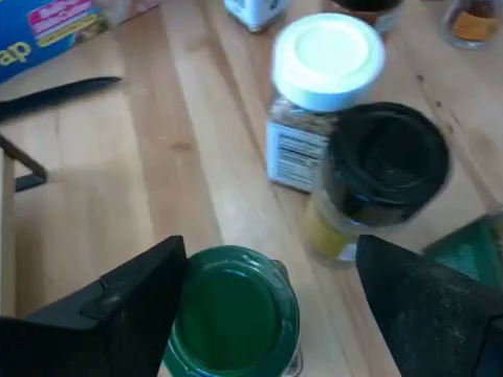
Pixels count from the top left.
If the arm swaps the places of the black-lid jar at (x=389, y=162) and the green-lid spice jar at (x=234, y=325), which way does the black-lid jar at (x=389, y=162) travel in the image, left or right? Left
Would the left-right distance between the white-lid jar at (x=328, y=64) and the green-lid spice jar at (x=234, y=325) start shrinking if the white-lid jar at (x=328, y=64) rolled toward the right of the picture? No
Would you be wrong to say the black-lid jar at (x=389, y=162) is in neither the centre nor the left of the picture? No
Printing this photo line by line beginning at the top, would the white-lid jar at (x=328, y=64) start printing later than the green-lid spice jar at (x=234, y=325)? No
